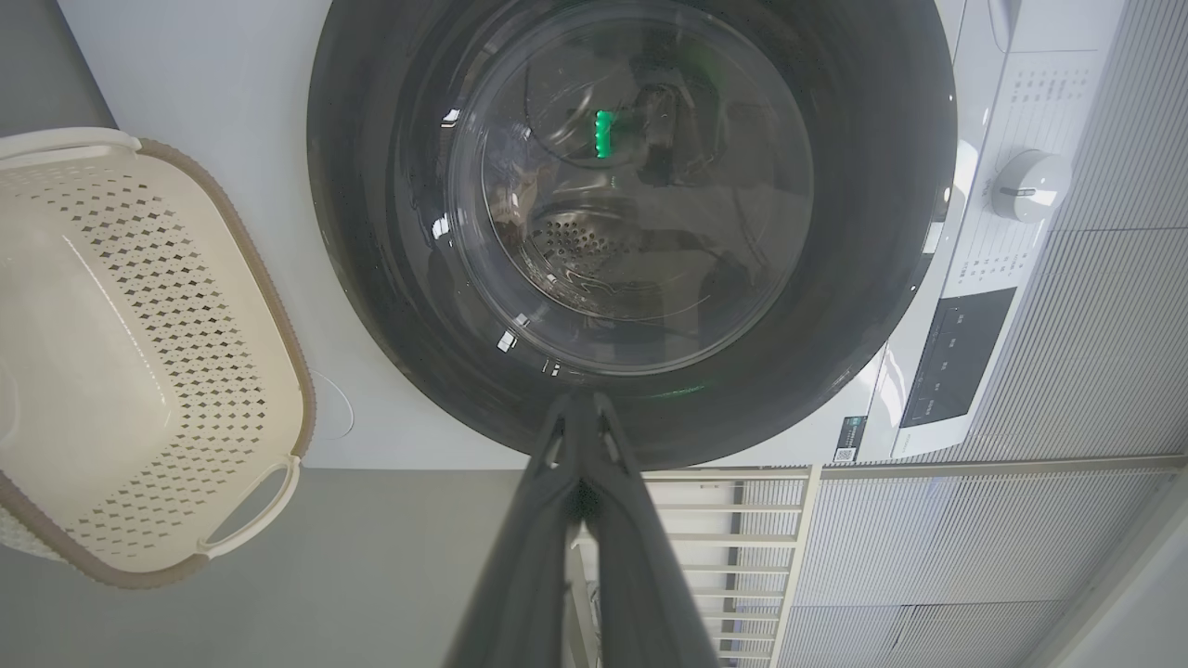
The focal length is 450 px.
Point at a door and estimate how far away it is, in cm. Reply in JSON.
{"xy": [630, 408], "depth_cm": 43.8}
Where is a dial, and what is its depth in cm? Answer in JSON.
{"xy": [1026, 186], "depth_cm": 34.9}
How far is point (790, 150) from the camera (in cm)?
34.6
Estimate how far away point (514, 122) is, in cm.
37.1
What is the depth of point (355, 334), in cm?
46.9
